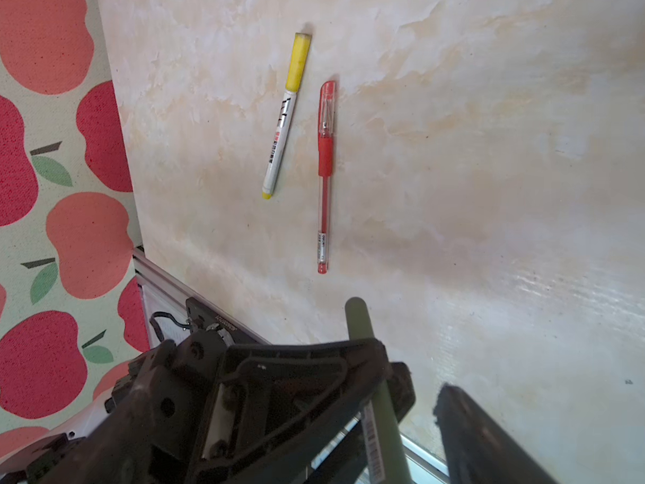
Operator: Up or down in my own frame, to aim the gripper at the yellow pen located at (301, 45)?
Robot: Up
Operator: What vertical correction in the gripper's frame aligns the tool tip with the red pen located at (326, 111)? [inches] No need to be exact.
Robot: Up: 1in
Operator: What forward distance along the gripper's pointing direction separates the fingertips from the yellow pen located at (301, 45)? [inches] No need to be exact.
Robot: 9in
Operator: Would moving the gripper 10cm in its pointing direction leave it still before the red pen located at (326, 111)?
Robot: Yep
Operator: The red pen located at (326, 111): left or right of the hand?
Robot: Right
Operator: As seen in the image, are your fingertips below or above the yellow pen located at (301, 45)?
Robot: Below
